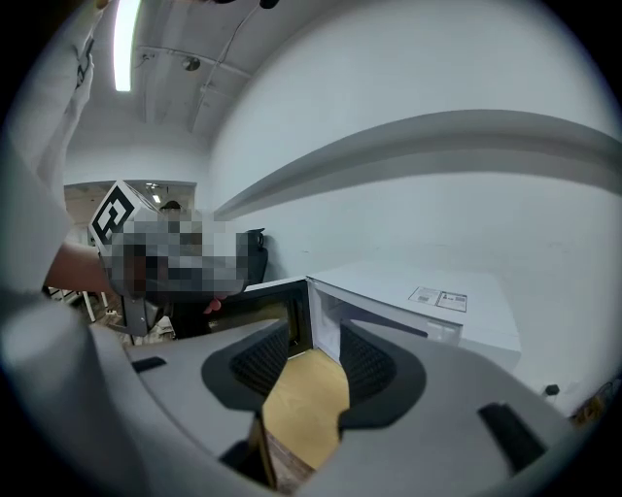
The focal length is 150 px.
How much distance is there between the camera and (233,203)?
1.581m

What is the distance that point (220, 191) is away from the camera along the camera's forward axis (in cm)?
171.0

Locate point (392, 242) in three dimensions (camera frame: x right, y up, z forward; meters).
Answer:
(0.339, 0.025, 0.595)

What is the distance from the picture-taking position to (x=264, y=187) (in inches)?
45.55

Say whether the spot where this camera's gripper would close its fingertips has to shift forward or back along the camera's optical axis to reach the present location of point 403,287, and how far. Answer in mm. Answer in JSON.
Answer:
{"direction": "forward", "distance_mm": 161}

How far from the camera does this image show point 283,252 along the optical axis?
1108 mm

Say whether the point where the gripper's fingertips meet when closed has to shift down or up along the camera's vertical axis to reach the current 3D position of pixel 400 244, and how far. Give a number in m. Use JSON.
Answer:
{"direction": "up", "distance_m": 0.070}

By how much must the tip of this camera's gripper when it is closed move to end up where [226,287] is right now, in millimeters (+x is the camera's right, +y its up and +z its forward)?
(-76, 15, 19)

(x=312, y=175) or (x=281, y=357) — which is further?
(x=312, y=175)

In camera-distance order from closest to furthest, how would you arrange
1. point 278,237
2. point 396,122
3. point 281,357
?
1. point 281,357
2. point 396,122
3. point 278,237

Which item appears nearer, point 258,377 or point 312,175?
point 258,377

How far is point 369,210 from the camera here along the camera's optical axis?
65.2 cm

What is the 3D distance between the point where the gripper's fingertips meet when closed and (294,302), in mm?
294

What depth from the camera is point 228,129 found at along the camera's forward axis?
1532 mm

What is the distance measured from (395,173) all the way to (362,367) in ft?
2.324

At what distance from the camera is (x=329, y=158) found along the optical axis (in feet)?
2.326

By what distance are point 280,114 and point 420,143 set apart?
897 millimetres

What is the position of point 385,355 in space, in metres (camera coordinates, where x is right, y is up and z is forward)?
(0.036, -0.054, 0.060)

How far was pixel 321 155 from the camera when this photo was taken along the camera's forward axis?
680 millimetres

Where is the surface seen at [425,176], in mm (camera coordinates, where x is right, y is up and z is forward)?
(451, 293, 478)

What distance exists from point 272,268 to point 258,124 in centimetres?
126.4

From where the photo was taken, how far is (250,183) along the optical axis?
1064 millimetres

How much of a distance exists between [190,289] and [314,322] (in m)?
0.374

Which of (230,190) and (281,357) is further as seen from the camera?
(230,190)

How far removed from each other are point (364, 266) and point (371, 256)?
20.8 cm

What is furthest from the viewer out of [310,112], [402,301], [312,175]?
[312,175]

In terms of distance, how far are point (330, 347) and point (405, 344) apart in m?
0.395
